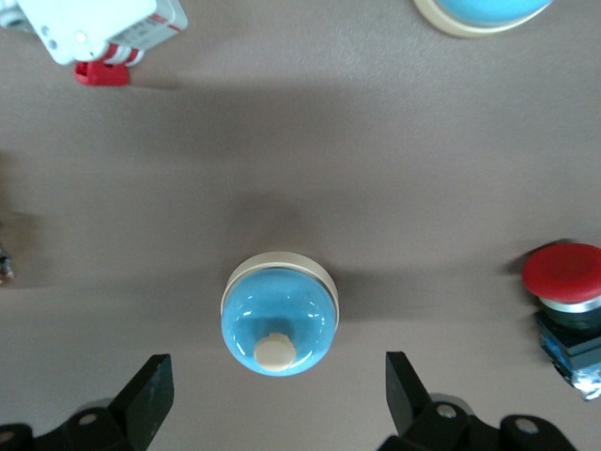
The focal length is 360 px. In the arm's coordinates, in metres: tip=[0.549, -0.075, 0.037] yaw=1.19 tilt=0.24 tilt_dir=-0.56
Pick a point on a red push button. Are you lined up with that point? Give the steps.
Red push button: pixel (566, 301)
Spot straight below the gripper: (278, 356)
Gap right in the image ~ 0.131 m
Gap up in the image ~ 0.022 m
Image right, in the arm's axes = (cos(yaw), sin(yaw)) = (cos(1.19), sin(1.19)) = (0.372, 0.928)
Image up, in the arm's axes = (-sin(yaw), cos(yaw)) = (-0.928, 0.372)
Move = gap right * image right + gap up * image up = 0.131 * (0.372, 0.928) + 0.022 * (-0.928, 0.372) = (0.028, 0.130) m
New position = tip + move = (0.549, -0.075) + (0.028, 0.130) = (0.577, 0.055) m
Length of the move = sqrt(0.028**2 + 0.130**2) = 0.133 m
Lined up (within 0.02 m)? 0.133 >= 0.02, so no
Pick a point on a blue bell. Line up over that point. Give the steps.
Blue bell: pixel (280, 325)
Spot straight below the gripper: (278, 356)
Gap right in the image ~ 0.000 m
Gap up in the image ~ 0.011 m
Image right, in the arm's axes = (cos(yaw), sin(yaw)) = (cos(1.19), sin(1.19)) = (0.372, 0.928)
Image up, in the arm's axes = (-sin(yaw), cos(yaw)) = (-0.928, 0.372)
Move = gap right * image right + gap up * image up = 0.000 * (0.372, 0.928) + 0.011 * (-0.928, 0.372) = (-0.010, 0.004) m
New position = tip + move = (0.549, -0.075) + (-0.010, 0.004) = (0.539, -0.071) m
Length of the move = sqrt((-0.010)**2 + 0.004**2) = 0.011 m
Lined up already (within 0.02 m)? 0.011 < 0.02, so yes
